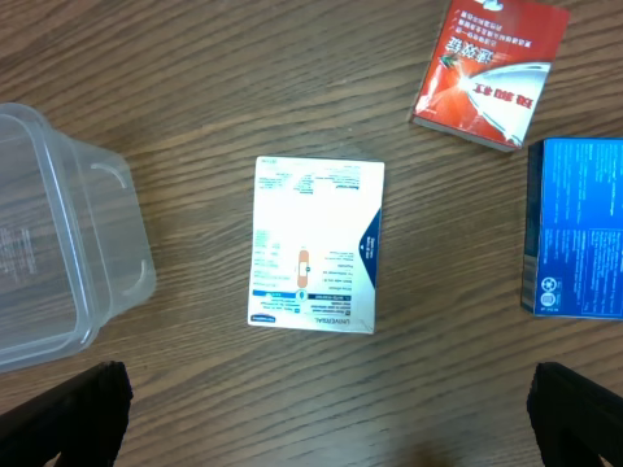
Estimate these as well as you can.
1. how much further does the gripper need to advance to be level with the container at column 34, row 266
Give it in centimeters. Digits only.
20.6
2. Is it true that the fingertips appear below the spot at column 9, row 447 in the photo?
no
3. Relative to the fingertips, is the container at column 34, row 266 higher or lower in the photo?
higher
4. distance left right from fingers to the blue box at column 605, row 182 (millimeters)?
172 right
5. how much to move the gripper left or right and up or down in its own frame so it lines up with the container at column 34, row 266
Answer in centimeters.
22.3 left, 8.6 down
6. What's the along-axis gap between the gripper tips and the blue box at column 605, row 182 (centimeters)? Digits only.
17.5
